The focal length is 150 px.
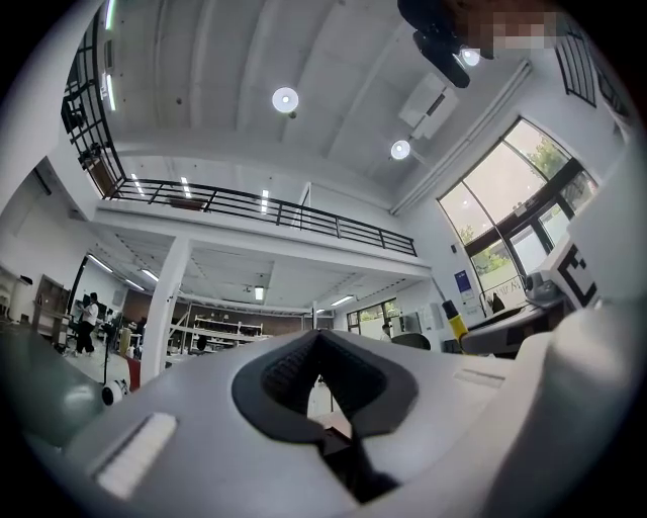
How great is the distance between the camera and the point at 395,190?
5.110 m

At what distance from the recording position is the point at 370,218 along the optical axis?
422.7 centimetres

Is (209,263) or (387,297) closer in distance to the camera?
(209,263)

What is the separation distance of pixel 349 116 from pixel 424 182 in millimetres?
2857

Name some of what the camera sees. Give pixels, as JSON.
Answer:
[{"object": "screwdriver", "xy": [457, 323]}]

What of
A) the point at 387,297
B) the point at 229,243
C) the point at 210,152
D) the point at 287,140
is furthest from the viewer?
the point at 387,297

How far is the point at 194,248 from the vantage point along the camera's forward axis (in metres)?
2.506

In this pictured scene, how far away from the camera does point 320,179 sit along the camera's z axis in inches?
152.82

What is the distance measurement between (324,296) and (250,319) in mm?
3913

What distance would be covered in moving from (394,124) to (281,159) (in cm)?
341.3

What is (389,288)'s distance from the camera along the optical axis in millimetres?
4799

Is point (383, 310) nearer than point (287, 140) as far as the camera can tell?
No

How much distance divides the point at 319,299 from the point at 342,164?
183.53 inches

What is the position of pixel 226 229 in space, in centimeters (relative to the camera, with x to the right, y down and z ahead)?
(-144.4, -42.6, 210.5)

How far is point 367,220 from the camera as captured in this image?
4.132 m

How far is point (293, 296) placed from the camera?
492.7 cm

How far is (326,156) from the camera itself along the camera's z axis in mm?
4443

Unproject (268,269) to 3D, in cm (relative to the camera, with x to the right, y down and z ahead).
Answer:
(-119.6, 28.7, 333.8)
